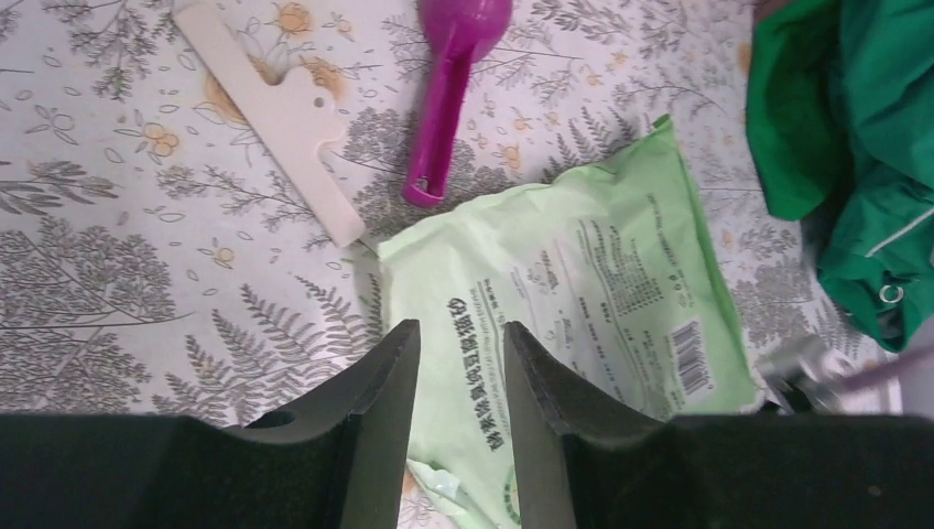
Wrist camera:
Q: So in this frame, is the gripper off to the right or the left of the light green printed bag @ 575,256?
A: left
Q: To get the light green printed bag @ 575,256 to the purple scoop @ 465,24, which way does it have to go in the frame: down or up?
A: up
